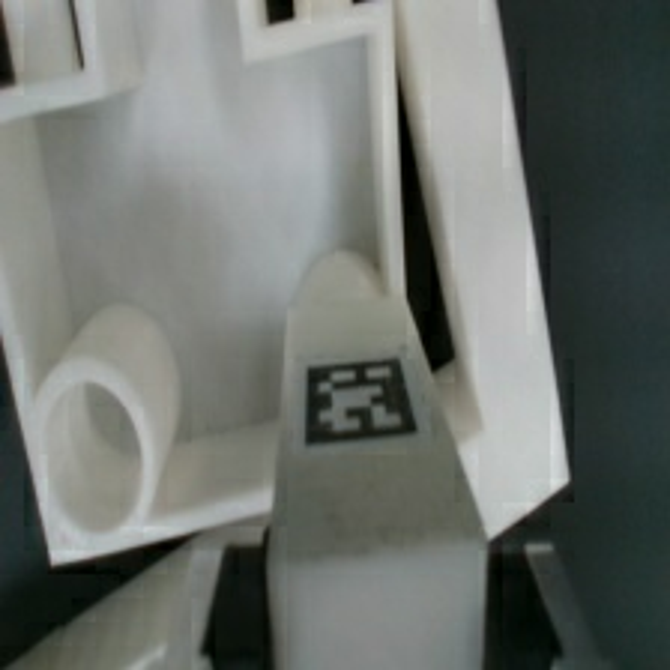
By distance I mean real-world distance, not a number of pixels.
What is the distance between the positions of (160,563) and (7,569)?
0.179ft

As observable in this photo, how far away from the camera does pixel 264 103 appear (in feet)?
0.45

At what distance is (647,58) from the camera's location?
0.463 ft

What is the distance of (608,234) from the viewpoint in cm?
15.1

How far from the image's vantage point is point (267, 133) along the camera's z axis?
5.49 inches

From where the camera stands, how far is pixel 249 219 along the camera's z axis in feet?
0.47

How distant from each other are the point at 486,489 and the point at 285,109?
8.5 centimetres

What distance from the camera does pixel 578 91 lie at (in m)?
0.14

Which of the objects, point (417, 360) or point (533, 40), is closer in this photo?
point (417, 360)

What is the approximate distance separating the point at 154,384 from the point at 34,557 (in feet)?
0.23

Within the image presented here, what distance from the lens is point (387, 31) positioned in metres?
0.12

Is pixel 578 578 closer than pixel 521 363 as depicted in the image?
No

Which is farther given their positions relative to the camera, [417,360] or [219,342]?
[219,342]

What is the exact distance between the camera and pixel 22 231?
13.0 cm

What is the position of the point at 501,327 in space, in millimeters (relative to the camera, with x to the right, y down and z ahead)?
(43, 0, 126)

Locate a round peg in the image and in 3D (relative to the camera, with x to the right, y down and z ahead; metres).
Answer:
(106, 426), at (-0.071, 0.017, 0.144)

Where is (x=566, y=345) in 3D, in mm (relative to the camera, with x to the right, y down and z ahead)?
(75, 3, 158)

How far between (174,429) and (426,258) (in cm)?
8.5
